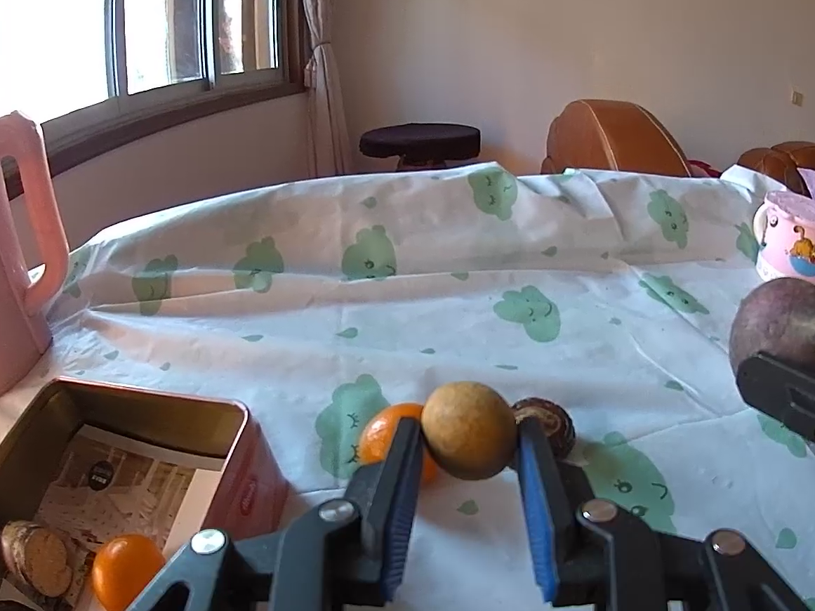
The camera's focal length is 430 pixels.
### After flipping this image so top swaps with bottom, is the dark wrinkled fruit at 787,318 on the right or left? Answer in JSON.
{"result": "right"}

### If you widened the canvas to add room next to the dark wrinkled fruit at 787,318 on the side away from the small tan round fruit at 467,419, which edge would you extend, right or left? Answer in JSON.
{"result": "right"}

